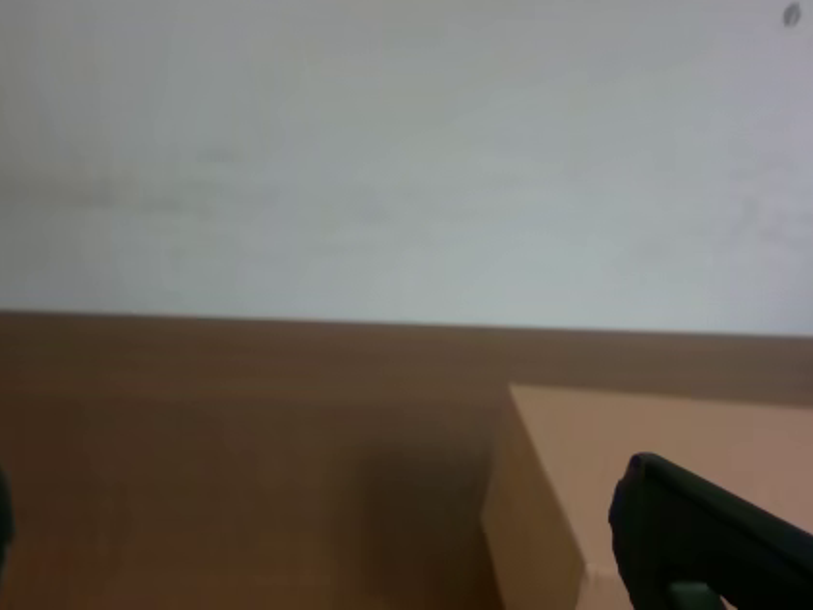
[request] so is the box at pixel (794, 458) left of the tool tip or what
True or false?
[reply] false
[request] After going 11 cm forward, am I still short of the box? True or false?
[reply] true
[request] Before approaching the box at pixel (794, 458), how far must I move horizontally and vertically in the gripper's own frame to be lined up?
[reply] 24.7 cm right; 16.1 cm down
